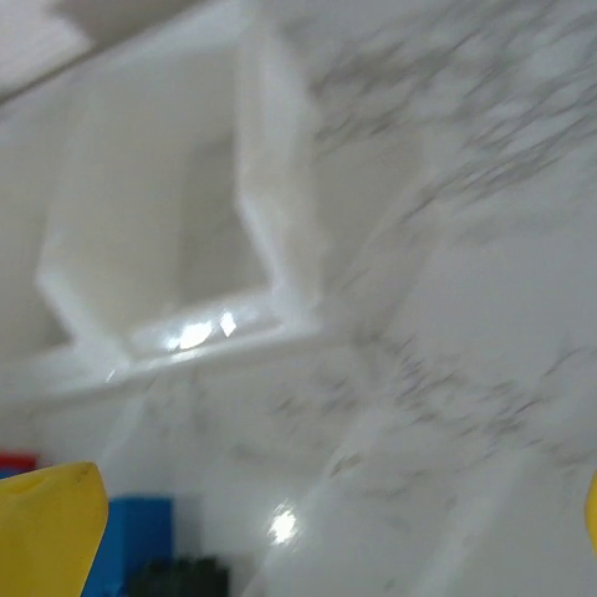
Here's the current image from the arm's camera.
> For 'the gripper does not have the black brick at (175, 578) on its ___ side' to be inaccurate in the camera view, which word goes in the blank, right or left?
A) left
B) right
A
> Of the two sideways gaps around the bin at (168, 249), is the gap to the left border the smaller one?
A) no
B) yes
B
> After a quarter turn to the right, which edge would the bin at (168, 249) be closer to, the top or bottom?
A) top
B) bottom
A
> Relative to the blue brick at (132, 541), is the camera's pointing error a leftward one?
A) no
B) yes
A
